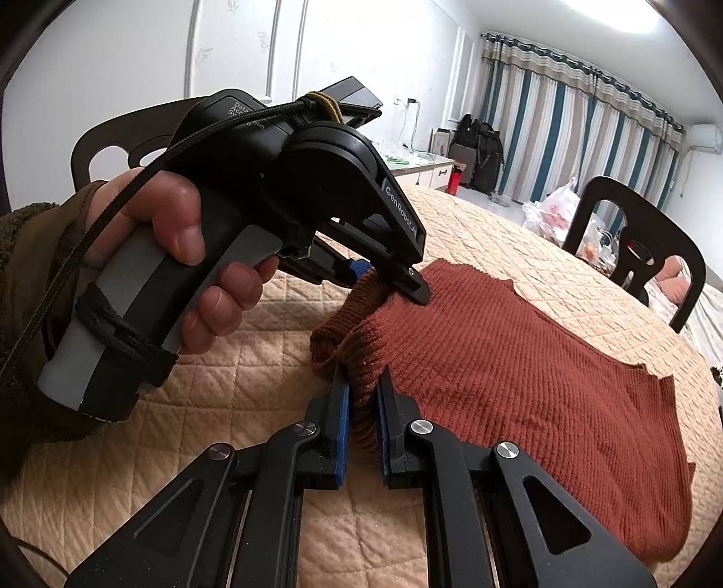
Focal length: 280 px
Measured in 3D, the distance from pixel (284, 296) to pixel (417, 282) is 100 mm.
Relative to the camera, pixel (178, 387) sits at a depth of 132 mm.
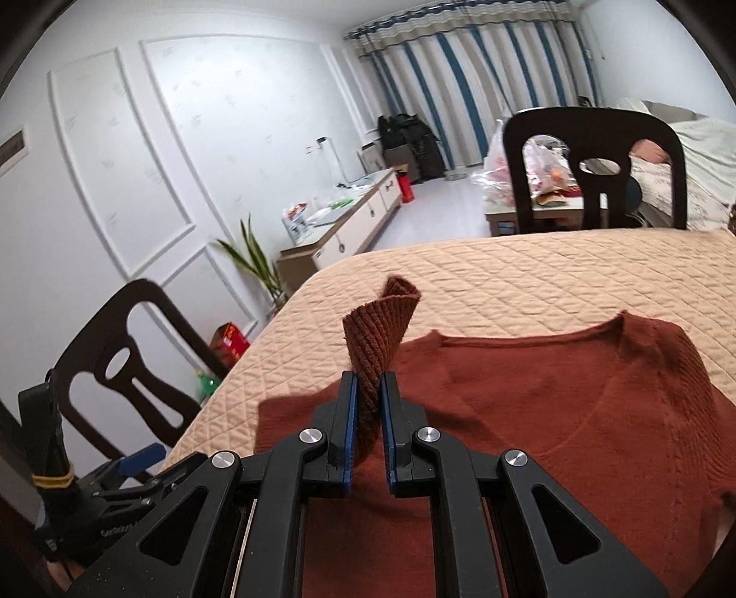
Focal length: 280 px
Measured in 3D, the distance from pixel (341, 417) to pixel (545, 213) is 1219 mm.
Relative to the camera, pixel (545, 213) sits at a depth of 947 mm.
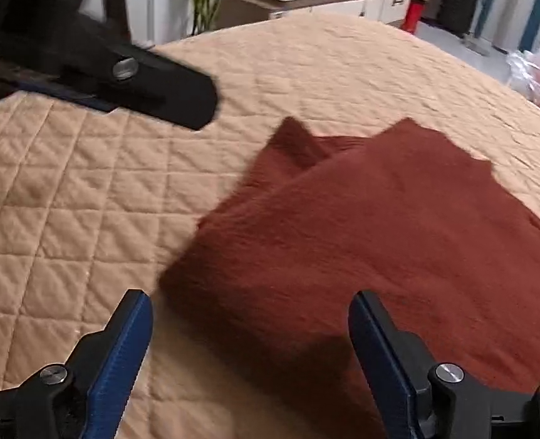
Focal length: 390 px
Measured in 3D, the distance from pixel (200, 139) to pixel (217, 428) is 160 mm.
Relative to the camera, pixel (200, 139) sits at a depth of 224 mm.
